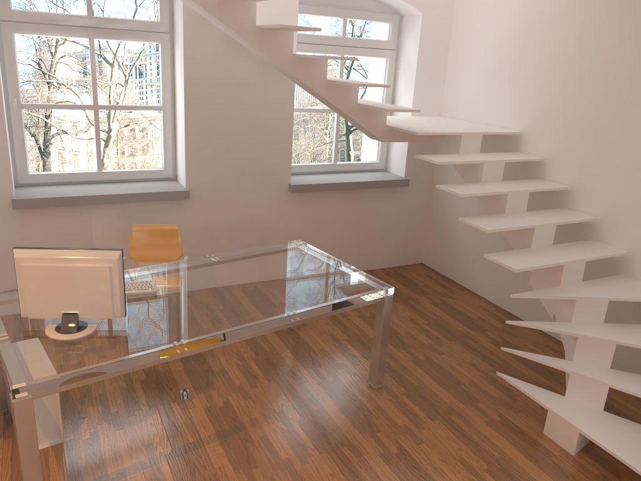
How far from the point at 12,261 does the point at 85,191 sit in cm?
77

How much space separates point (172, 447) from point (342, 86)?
290 centimetres

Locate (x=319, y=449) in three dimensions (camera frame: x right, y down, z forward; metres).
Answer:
(-0.01, 1.21, 3.21)

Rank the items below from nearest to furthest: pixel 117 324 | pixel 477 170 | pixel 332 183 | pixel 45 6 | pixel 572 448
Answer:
pixel 117 324
pixel 572 448
pixel 477 170
pixel 332 183
pixel 45 6

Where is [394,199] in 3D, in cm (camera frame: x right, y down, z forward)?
(77, -43, 584)

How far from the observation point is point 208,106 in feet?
15.3

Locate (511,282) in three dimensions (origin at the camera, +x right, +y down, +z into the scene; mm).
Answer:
(1762, 383, 5114)

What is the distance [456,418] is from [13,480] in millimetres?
2555

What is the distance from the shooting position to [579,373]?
11.4 feet

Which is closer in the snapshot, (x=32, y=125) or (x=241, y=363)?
(x=241, y=363)

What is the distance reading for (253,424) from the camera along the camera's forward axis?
11.1 feet

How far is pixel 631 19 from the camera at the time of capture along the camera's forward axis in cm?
389

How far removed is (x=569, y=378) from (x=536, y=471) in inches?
26.2

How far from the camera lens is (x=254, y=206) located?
5.14 m

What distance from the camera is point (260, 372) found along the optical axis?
394 centimetres

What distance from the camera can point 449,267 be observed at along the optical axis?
5.89 m

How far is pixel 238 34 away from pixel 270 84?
0.93 metres

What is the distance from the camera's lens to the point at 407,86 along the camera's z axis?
5627 mm

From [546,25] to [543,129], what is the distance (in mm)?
831

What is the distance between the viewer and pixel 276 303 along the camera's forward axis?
3295 mm

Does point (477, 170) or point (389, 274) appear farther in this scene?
point (389, 274)

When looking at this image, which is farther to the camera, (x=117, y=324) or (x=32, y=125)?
(x=32, y=125)

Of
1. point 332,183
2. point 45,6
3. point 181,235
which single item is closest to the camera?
point 181,235
